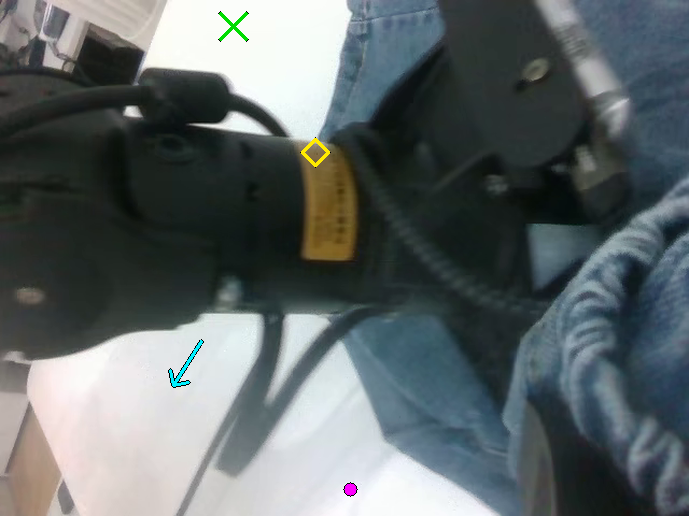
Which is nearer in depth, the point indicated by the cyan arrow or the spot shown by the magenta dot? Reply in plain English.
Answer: Comparing the point indicated by the cyan arrow and the spot shown by the magenta dot, the smaller distance from the camera belongs to the spot shown by the magenta dot.
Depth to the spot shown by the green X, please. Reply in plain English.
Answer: Relative to the camera, the spot shown by the green X sits at a depth of 67.5 centimeters.
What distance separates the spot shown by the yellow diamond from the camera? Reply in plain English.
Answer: The z-distance from the camera to the spot shown by the yellow diamond is 23.6 centimeters.
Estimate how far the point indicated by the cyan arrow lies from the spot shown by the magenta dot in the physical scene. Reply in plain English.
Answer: Measured point to point, the spot shown by the magenta dot and the point indicated by the cyan arrow are 24.4 centimeters apart.
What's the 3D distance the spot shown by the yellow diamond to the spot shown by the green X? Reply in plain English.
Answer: The distance of the spot shown by the yellow diamond from the spot shown by the green X is about 49.4 centimeters.
